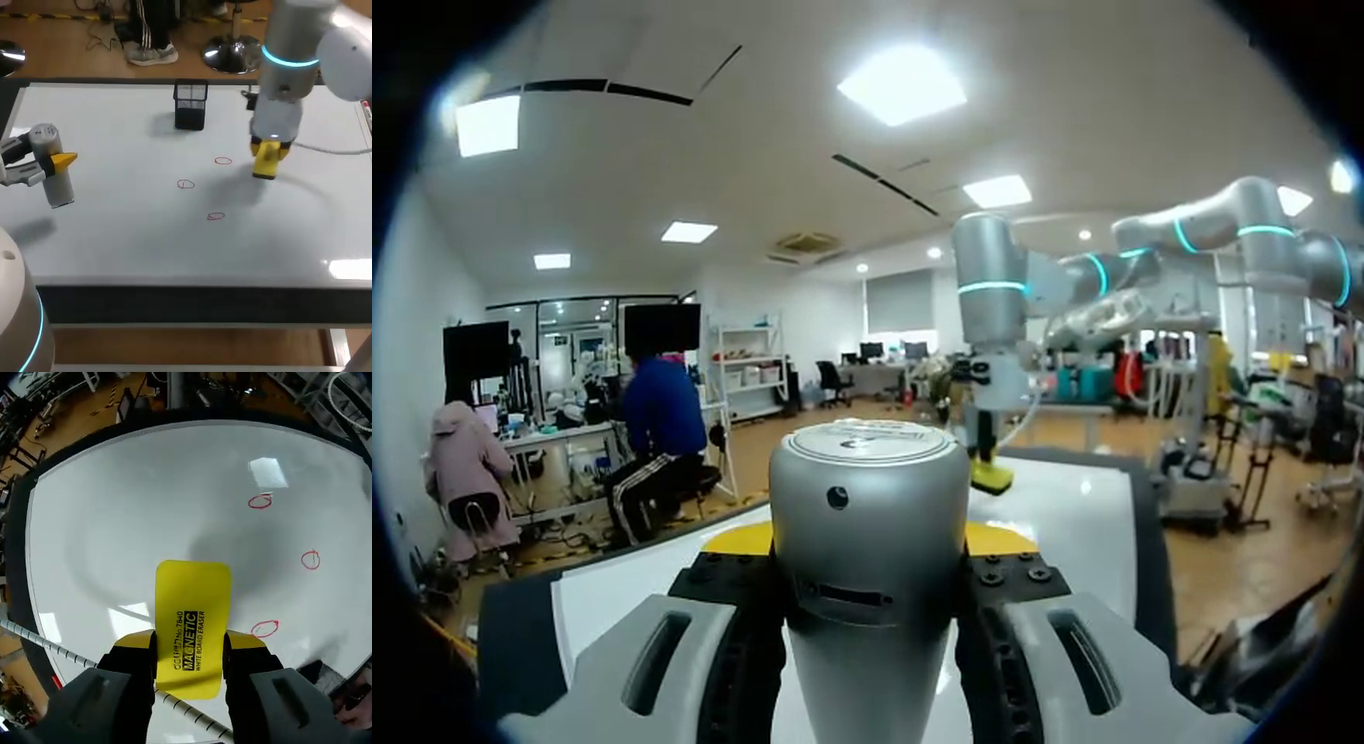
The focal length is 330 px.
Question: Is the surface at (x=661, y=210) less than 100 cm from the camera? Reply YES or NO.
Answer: NO

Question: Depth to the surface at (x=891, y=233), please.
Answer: About 418 cm.

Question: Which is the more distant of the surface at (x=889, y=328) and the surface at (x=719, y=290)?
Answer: Looks like the surface at (x=889, y=328).

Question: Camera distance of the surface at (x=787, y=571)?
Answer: About 7 cm from the camera.

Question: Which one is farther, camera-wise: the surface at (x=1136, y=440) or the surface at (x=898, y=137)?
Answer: The surface at (x=1136, y=440) lies farther out.

